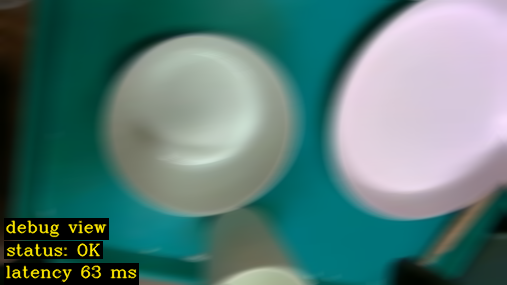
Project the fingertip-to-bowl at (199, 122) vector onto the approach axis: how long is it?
17.2 centimetres
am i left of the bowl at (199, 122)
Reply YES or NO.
NO
